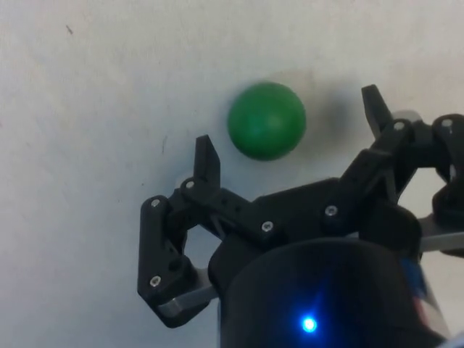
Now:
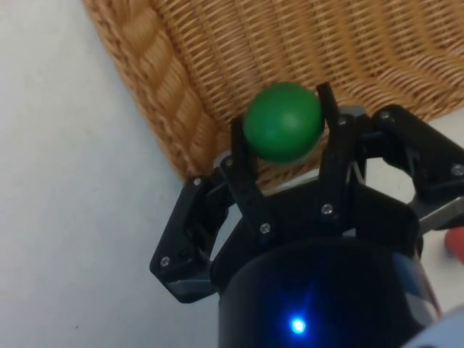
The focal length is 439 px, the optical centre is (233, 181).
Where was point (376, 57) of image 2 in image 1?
out of view
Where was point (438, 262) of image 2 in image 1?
out of view
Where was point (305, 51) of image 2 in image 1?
out of view
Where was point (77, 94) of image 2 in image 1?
out of view
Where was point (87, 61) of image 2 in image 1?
out of view
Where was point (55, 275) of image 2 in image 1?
out of view
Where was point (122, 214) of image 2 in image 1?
out of view
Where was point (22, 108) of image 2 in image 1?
out of view
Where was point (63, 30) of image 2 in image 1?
out of view
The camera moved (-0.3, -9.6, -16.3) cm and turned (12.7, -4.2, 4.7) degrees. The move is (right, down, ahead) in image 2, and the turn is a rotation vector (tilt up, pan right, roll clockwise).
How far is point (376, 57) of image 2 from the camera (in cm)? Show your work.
Match in image 1: out of view, so can't triangulate
Estimated depth ≈ 32.6 cm
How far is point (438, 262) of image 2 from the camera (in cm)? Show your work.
Match in image 1: out of view, so can't triangulate
Estimated depth ≈ 41.9 cm
